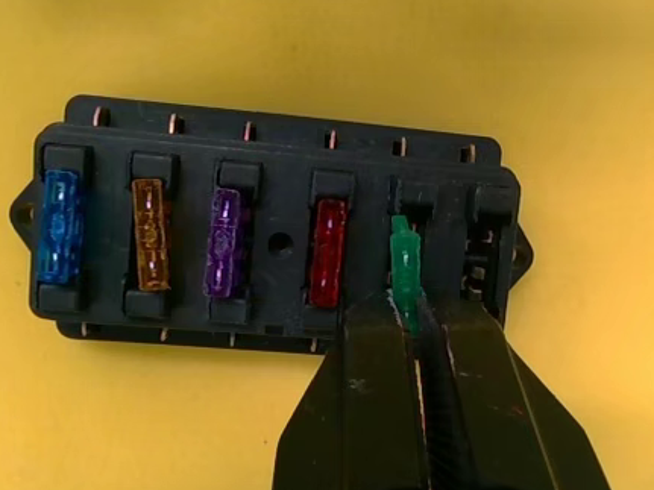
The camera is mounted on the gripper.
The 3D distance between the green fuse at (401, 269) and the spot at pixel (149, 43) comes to eight centimetres.
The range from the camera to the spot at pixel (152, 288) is eleven centimetres.
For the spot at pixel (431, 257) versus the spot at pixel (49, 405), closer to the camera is the spot at pixel (431, 257).
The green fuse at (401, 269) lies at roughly eleven centimetres from the camera.
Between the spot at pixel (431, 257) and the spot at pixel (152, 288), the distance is five centimetres.
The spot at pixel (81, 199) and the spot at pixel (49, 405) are six centimetres apart.
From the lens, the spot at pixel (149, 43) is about thirteen centimetres away.
